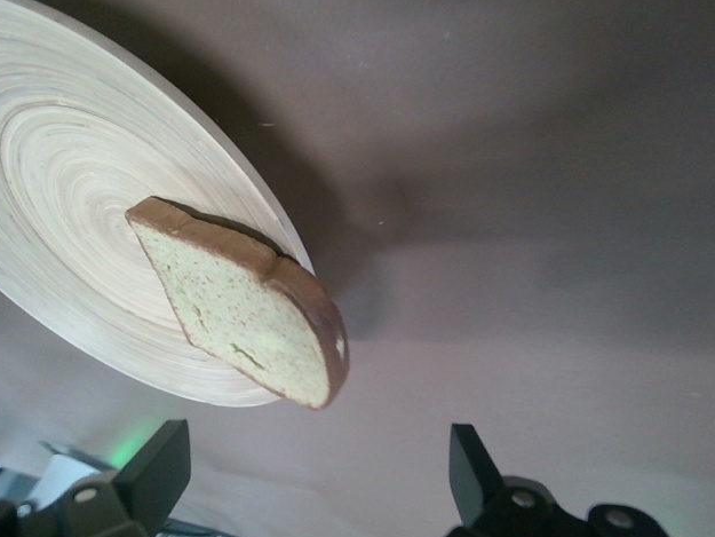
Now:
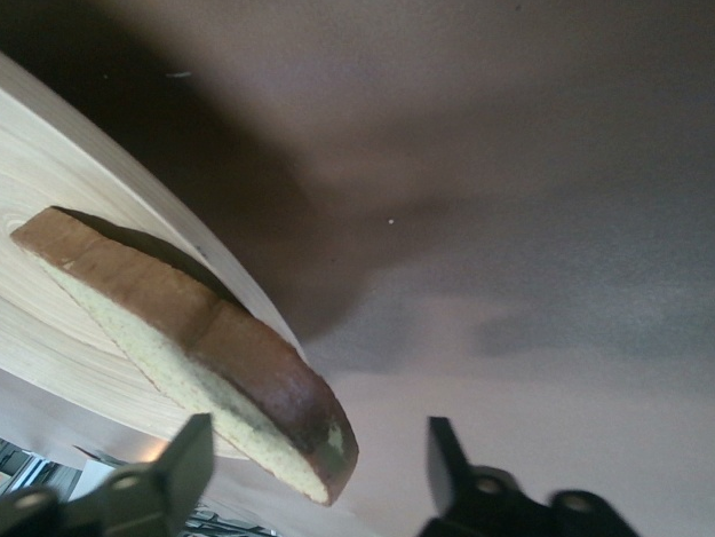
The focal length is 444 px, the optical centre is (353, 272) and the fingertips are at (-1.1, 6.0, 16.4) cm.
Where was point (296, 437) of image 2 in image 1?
[320, 335]
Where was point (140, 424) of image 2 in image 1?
[158, 382]
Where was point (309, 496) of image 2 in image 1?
[311, 404]
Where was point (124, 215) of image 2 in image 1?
[210, 203]
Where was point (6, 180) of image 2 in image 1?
[124, 176]
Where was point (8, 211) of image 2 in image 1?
[111, 197]
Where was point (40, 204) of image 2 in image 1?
[142, 194]
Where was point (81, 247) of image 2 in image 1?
[180, 222]
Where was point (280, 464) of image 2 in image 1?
[297, 374]
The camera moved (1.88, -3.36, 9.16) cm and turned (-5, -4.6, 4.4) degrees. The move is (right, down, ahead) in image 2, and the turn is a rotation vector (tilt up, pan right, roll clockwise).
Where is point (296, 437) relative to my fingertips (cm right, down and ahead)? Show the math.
Match in image 1: (320, 335)
Lens distortion: small
Corrected for the turn = (320, 335) rotated by (5, 4.6, -4.4) degrees = (359, 297)
Parallax in y = 297 - 437 = -140 px
Pixels from centre = 297 - 272 = 25 px
Depth = (focal length * move down - pixels from centre * move ahead) / parallax = (444 * (-3.36) - 25 * 9.16) / (-140) = (-1491.84 - 229) / (-140) = -1720.84 / (-140) = 12.3 cm
Right of the camera = (x - centre x) * depth / focal length = (296 - 353) * 12.3 / 444 = -1.6 cm
Down from the camera = (y - centre y) * depth / focal length = (437 - 272) * 12.3 / 444 = 4.6 cm
Offset = (right, down, depth) - fingertips = (-1.6, 4.6, 12.3) - (-1.1, 6.0, 16.4) = (-0.5, -1.4, -4.1) cm
Would the fingertips close on that exact spot? no
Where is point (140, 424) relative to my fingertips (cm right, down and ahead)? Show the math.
Match in image 1: (158, 382)
Lens distortion: small
Corrected for the turn = (158, 382) rotated by (5, 4.6, -4.4) degrees = (209, 352)
Parallax in y = 352 - 424 = -72 px
Pixels from centre = 352 - 272 = 80 px
Depth = (focal length * move down - pixels from centre * move ahead) / parallax = (444 * (-3.36) - 80 * 9.16) / (-72) = (-1491.84 - 732.8) / (-72) = -2224.64 / (-72) = 30.9 cm
Right of the camera ~ -14.9 cm
Down from the camera ~ 10.7 cm
Offset = (right, down, depth) - fingertips = (-14.9, 10.7, 30.9) - (-1.1, 6.0, 16.4) = (-13.8, 4.7, 14.5) cm
Would the fingertips close on that exact spot? no
